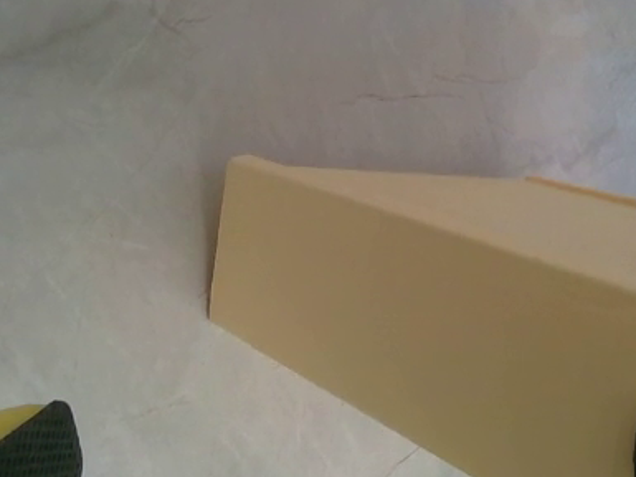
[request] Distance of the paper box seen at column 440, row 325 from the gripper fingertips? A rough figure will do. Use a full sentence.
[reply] The gap between the jaw tips and the paper box seen at column 440, row 325 is about 3cm.
